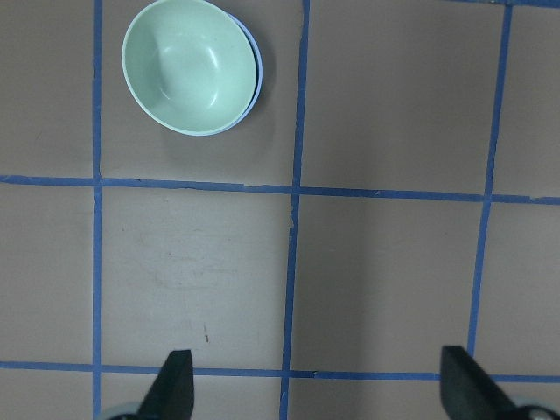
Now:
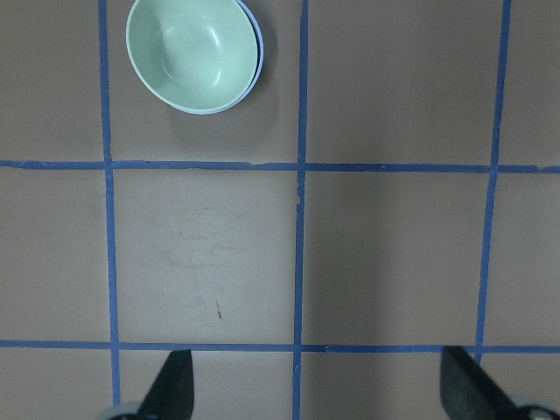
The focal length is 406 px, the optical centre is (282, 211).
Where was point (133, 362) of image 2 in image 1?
[116, 386]
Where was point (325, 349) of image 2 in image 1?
[313, 376]
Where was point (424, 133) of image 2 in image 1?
[420, 161]
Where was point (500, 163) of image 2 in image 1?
[493, 192]
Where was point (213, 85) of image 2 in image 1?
[209, 106]
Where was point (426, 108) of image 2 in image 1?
[422, 136]
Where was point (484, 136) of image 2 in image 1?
[478, 165]
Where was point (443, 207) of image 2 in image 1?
[436, 235]
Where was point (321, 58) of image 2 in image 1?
[319, 82]
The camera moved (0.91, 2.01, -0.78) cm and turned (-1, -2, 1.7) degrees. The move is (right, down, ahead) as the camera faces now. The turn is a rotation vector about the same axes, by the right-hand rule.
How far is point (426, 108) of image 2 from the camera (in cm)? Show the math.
Same point in image 1: (422, 136)
Lens distortion: small
Corrected for the turn = (422, 136) rotated by (1, 2, -1.7) degrees = (436, 123)
Disparity in y = 123 - 108 = 15 px
Pixels from centre = 123 - 211 = -88 px
Depth = (focal length * move down - pixels from centre * move ahead) / disparity = (406 * 2.01 - (-88) * (-0.78)) / 15 = (816.06 - 68.64) / 15 = 747.42 / 15 = 49.8 cm
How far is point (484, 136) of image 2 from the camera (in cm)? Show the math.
Same point in image 1: (478, 165)
Lens distortion: small
Corrected for the turn = (478, 165) rotated by (1, 2, -1.7) degrees = (495, 151)
Disparity in y = 151 - 136 = 15 px
Pixels from centre = 151 - 211 = -60 px
Depth = (focal length * move down - pixels from centre * move ahead) / disparity = (406 * 2.01 - (-60) * (-0.78)) / 15 = (816.06 - 46.8) / 15 = 769.26 / 15 = 51.3 cm
